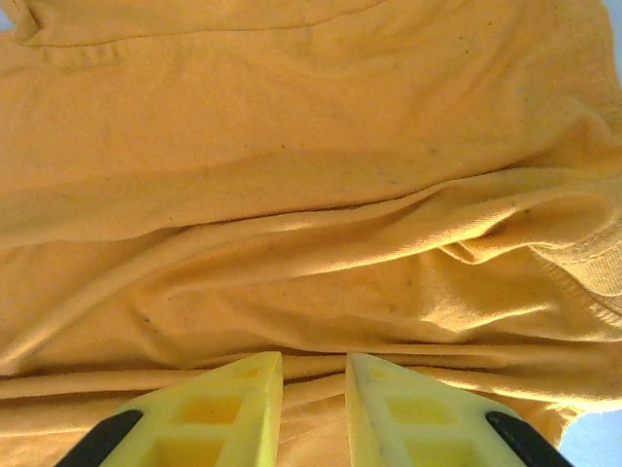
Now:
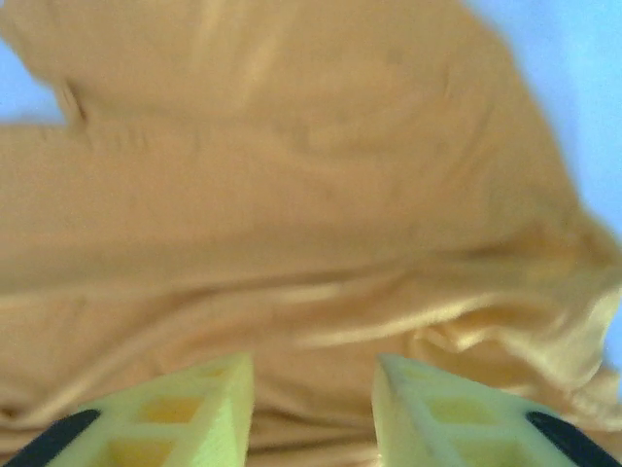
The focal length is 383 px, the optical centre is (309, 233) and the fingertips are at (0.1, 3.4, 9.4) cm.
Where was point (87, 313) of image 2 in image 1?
[56, 254]
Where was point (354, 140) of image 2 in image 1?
[365, 44]
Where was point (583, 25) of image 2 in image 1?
out of view
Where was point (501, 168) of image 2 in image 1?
[541, 66]
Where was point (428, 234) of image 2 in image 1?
[451, 150]
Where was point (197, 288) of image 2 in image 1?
[184, 224]
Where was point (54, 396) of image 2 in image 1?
[20, 341]
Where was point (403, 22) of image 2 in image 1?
out of view
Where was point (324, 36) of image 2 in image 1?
out of view
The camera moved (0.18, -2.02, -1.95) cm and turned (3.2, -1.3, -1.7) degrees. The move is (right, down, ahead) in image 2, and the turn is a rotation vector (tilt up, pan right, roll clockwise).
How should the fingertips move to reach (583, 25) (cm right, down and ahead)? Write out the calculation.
In image 1: out of view, so can't triangulate
Depth ≈ 16.2 cm
Right of the camera ≈ 11.7 cm
Down from the camera ≈ -8.9 cm
Offset = (right, down, depth) − fingertips = (11.7, -8.9, 16.2) − (0.1, 3.4, 9.4) = (11.6, -12.3, 6.8) cm
If I closed now, would that point be between the fingertips? no
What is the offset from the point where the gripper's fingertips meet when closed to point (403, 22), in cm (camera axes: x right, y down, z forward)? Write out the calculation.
In image 1: out of view, so can't triangulate
Depth ≈ 17.2 cm
Right of the camera = (x − centre x) × depth ÷ focal length = (403 − 309) × 17.2 ÷ 383 = 4.2 cm
Down from the camera = (y − centre y) × depth ÷ focal length = (22 − 233) × 17.2 ÷ 383 = -9.5 cm
Offset = (right, down, depth) − fingertips = (4.2, -9.5, 17.2) − (0.1, 3.4, 9.4) = (4.1, -12.9, 7.8) cm
If I closed now, would that point be between the fingertips? no
